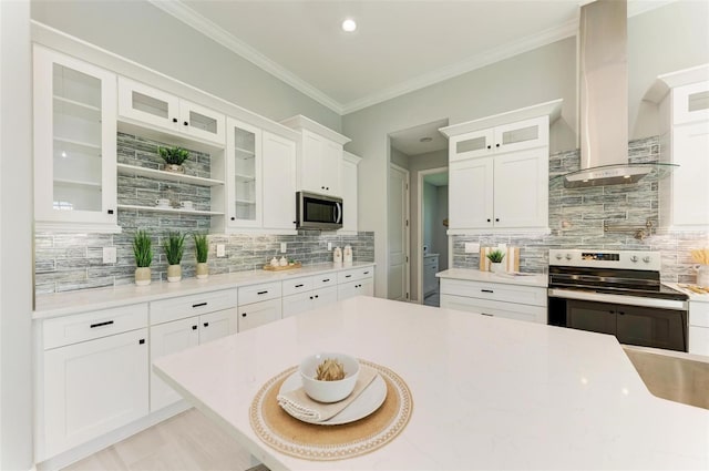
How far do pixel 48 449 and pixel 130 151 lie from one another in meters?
1.88

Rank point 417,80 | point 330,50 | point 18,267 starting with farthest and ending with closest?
point 417,80
point 330,50
point 18,267

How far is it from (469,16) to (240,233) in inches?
116

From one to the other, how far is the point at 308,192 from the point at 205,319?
174cm

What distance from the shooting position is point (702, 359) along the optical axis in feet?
3.11

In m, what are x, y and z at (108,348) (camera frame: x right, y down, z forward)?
(-1.43, 0.66, 1.63)

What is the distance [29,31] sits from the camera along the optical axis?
1459 mm

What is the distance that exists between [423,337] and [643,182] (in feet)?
9.00

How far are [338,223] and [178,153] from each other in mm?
1925

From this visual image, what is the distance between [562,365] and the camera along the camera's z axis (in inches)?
33.2

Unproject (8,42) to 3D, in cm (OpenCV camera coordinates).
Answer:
(-173, -96, 140)

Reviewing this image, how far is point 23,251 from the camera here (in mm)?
1445

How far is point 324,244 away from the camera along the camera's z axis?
13.2ft

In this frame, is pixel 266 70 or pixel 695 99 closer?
pixel 695 99

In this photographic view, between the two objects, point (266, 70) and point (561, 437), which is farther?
point (266, 70)

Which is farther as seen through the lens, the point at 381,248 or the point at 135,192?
the point at 381,248

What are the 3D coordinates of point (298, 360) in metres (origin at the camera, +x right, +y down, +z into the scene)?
(-0.18, 0.40, 0.90)

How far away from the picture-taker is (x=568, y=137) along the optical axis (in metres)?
2.77

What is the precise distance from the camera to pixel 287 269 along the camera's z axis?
3090mm

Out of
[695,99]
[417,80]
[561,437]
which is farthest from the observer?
[417,80]

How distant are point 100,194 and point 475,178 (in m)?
3.20

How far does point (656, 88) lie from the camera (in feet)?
7.45

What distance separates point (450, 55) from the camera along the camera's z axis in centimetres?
318
